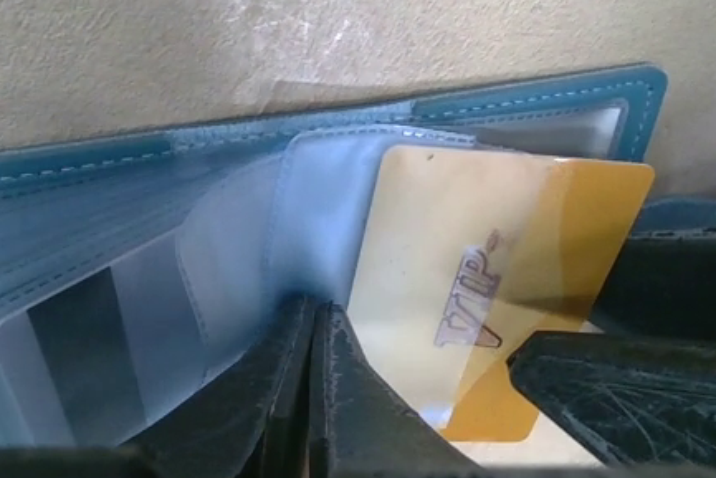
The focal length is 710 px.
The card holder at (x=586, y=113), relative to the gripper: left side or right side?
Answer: From what I can see, right.
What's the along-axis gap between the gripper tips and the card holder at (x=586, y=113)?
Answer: 1.1 inches ahead.
